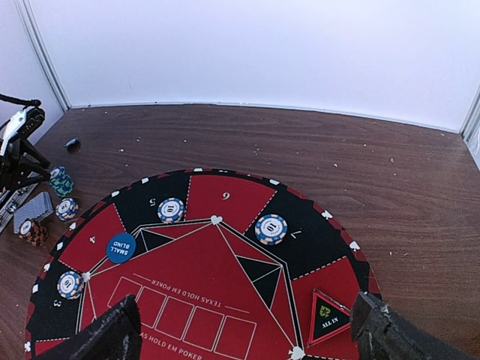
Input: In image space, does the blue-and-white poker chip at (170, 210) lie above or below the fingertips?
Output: Above
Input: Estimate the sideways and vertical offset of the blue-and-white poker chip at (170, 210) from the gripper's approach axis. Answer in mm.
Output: Left by 107 mm; down by 97 mm
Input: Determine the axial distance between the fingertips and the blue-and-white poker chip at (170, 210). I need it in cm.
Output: 24.3 cm
